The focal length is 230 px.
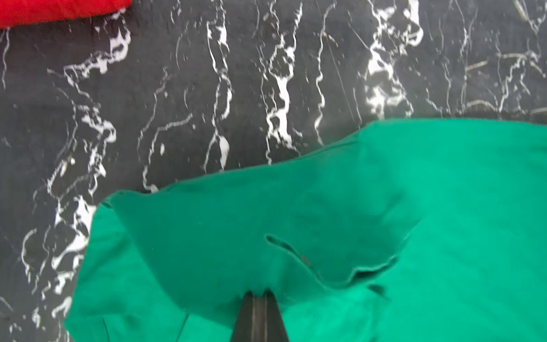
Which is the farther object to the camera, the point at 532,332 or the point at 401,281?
the point at 532,332

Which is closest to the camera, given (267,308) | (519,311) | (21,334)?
(267,308)

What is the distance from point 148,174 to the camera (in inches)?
7.66

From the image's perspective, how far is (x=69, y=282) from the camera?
0.595ft

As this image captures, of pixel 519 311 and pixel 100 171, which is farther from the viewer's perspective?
pixel 519 311

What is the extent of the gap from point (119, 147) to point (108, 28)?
9.8 centimetres

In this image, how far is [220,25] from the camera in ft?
0.689

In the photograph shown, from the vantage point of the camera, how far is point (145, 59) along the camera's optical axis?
0.198m

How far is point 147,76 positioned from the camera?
198mm

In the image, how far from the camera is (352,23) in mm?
231

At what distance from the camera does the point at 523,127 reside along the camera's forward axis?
25.2 centimetres

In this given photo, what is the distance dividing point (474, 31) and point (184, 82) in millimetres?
299

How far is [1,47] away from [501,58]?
47.0 cm

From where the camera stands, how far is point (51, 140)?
183 mm

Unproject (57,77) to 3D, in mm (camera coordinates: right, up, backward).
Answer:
(-182, 74, -186)

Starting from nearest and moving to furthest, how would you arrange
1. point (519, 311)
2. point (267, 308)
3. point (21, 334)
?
point (267, 308) < point (21, 334) < point (519, 311)

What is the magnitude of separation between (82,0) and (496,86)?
1.277ft

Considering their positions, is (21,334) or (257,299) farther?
(21,334)

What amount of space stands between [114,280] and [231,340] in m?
0.168

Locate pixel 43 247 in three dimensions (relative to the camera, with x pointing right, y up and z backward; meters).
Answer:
(-0.189, -0.059, -0.179)

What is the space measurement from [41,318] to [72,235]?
2.61 inches

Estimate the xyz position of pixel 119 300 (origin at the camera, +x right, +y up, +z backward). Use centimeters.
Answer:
(-12.6, -9.9, -18.0)

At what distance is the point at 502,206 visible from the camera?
0.247 meters
